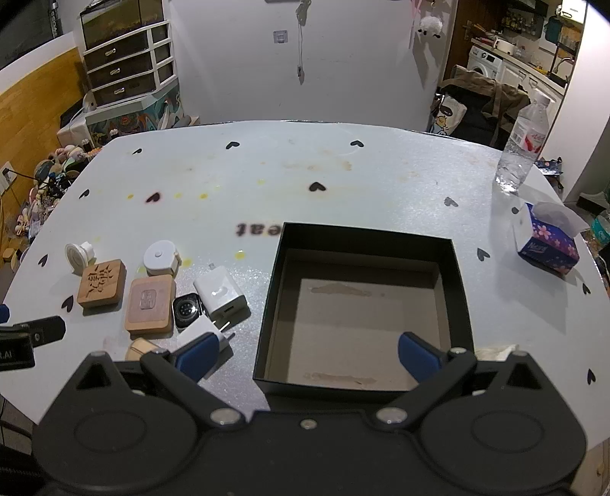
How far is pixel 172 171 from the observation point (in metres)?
0.483

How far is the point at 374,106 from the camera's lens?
1.067 m

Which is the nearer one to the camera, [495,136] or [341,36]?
[341,36]

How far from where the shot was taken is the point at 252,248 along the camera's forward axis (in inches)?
14.72

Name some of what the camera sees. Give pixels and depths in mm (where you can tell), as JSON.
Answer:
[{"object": "blue tissue pack", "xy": [546, 241], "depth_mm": 328}, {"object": "water bottle", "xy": [520, 147]}, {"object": "empty black box", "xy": [363, 305], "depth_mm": 323}]

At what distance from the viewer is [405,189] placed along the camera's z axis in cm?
45.6

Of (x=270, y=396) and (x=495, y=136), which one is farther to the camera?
(x=495, y=136)

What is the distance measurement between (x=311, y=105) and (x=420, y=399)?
1.248 meters

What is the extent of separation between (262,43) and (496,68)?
7.217ft

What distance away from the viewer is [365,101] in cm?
105.3

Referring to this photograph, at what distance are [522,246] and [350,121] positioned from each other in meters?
0.991

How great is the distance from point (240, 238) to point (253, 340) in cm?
15.1

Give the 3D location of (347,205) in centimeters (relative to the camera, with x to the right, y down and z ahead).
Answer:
(5.5, -8.9, 42.6)

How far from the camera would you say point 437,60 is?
2.796 feet

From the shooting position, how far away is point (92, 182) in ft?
1.577

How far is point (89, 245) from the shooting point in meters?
0.346

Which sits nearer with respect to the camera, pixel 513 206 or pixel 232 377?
pixel 232 377

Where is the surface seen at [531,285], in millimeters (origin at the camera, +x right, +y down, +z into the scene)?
(341, 32, 341)
